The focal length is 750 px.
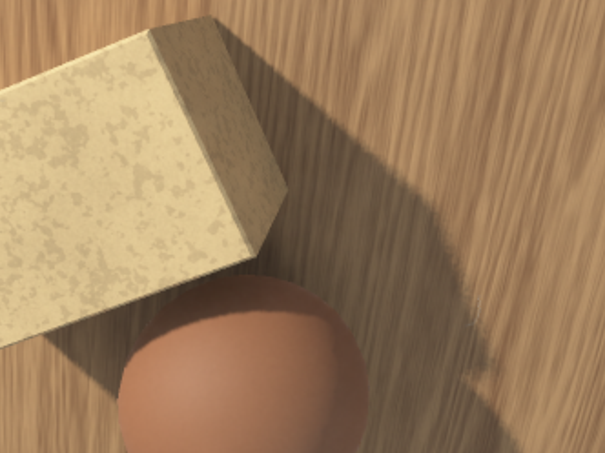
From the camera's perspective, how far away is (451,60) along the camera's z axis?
206 mm

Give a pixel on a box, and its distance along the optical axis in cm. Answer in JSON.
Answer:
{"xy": [41, 204], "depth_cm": 17.1}

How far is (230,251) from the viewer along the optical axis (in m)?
0.169

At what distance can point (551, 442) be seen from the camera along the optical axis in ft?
0.789

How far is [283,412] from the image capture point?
17.7 centimetres

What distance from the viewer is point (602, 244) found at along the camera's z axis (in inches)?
8.55

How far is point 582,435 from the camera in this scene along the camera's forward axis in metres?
0.238

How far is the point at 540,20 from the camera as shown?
0.200 metres
